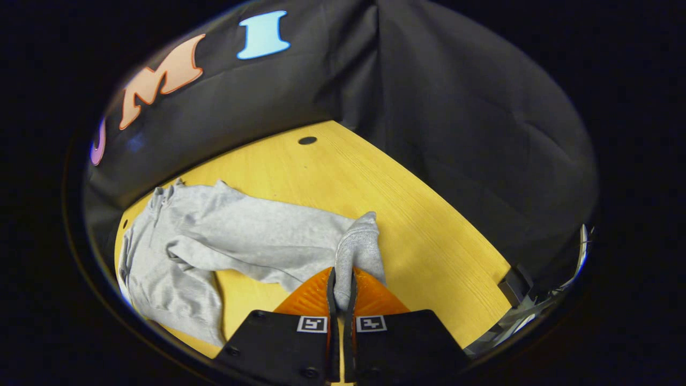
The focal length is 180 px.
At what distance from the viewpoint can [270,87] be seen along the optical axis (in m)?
0.402

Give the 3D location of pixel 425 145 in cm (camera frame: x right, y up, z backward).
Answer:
(33.8, 24.1, -61.7)

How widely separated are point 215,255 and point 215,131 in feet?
1.521

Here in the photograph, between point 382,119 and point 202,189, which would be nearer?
point 202,189

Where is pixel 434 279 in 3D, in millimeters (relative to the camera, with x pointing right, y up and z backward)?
(114, -115, -170)

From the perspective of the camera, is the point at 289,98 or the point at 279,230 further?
the point at 289,98

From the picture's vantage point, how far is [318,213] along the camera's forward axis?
24.9 cm

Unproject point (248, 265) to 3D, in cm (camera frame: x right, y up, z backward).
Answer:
(-11.6, -9.5, -17.3)

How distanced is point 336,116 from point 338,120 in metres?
0.023

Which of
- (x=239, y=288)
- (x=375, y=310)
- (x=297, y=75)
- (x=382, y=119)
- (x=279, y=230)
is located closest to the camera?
(x=375, y=310)

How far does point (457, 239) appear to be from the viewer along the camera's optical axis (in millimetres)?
209

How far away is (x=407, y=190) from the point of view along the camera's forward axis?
0.960 ft

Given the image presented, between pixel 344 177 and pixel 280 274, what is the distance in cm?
22.4

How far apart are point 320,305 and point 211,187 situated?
14.16 inches

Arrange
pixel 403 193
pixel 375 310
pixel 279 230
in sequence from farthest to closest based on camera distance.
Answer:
pixel 403 193, pixel 279 230, pixel 375 310

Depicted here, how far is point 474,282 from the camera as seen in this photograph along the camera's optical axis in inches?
6.04

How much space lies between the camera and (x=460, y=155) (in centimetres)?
51.2

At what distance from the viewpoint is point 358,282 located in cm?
11.2

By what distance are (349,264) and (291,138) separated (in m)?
0.480

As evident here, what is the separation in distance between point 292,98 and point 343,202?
457mm

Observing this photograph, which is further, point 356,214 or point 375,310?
point 356,214

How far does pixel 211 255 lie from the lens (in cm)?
16.2

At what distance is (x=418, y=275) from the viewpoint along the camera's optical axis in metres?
0.177
